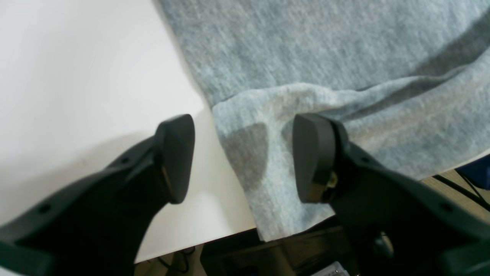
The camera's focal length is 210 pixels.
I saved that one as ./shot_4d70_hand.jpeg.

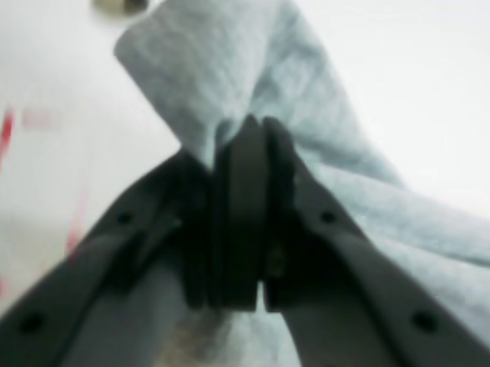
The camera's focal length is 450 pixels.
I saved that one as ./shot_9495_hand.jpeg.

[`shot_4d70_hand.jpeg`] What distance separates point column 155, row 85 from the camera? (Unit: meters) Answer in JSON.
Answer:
{"estimate_m": 0.149}
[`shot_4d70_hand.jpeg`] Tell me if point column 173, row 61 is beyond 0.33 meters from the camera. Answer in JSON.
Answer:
{"estimate": false}
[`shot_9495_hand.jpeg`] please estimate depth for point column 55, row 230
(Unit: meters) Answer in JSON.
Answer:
{"estimate_m": 0.375}
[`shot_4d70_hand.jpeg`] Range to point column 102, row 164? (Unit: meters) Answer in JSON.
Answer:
{"estimate_m": 0.171}
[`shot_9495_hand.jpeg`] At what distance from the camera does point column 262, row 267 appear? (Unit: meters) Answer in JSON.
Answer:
{"estimate_m": 0.100}
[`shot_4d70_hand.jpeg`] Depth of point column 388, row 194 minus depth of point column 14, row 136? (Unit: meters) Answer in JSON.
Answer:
{"estimate_m": -0.107}
